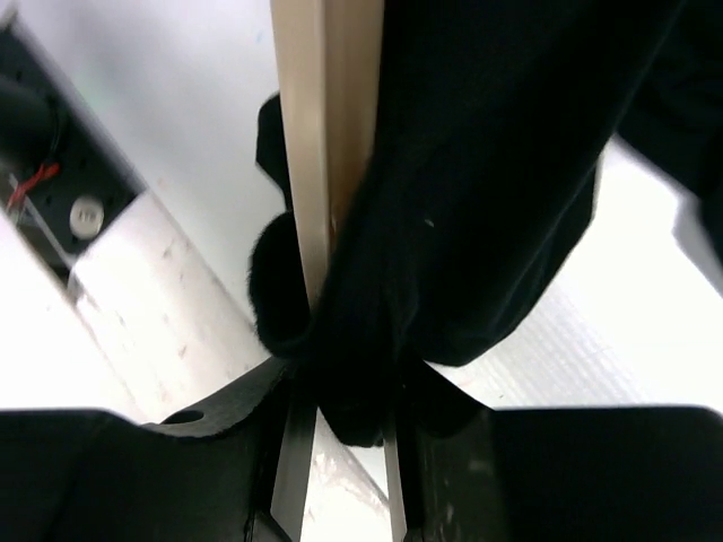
From where the picture was taken, the spot at pixel x=609, y=349 is about 24.4 centimetres away.
For the spot at pixel x=276, y=401 versus the spot at pixel x=625, y=141, the deeper object is the spot at pixel x=625, y=141.
The spot at pixel x=320, y=245 appears at a camera distance of 9.2 centimetres.
From the viewpoint of this photo, the spot at pixel x=189, y=57 is 31.9 centimetres away.
distance from the spot at pixel x=609, y=349 to the spot at pixel x=423, y=417 is roughly 21.1 centimetres
The spot at pixel x=189, y=57 and the spot at pixel x=625, y=141 are 29.3 centimetres apart.
